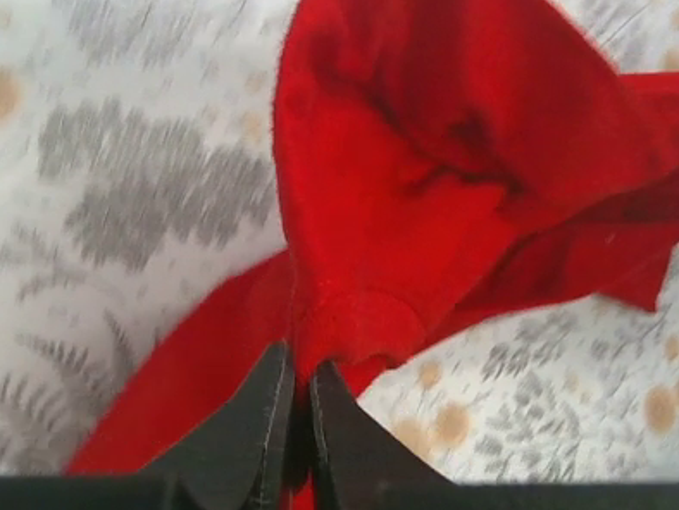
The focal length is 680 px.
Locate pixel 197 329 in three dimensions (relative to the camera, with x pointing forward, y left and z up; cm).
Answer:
(34.3, 7.3, -3.9)

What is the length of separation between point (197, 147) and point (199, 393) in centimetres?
13.7

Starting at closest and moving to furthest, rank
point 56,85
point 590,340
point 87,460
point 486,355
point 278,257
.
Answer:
point 87,460, point 56,85, point 278,257, point 486,355, point 590,340

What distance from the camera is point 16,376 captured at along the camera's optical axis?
1.008ft

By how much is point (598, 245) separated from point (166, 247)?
0.957 feet

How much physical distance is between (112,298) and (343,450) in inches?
10.78

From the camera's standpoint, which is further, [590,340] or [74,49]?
[590,340]

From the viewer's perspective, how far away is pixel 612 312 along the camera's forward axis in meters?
0.540

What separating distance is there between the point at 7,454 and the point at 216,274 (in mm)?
136

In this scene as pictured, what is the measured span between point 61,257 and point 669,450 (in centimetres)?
49.3

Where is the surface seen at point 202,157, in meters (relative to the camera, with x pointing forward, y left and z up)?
(0.373, 0.076, 0.054)

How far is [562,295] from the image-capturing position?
1.587 feet

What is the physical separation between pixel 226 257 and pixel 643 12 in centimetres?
46.0

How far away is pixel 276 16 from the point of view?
1.347ft

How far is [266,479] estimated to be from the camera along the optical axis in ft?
0.286

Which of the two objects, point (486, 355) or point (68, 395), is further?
point (486, 355)

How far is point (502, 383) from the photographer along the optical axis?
1.537 ft

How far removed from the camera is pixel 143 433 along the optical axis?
0.309m

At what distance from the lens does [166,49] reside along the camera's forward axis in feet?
1.214

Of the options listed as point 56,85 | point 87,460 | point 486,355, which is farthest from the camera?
point 486,355

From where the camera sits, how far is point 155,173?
14.06 inches

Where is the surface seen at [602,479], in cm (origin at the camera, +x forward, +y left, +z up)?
(51.0, -19.7, -16.9)

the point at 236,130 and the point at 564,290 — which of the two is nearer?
the point at 236,130
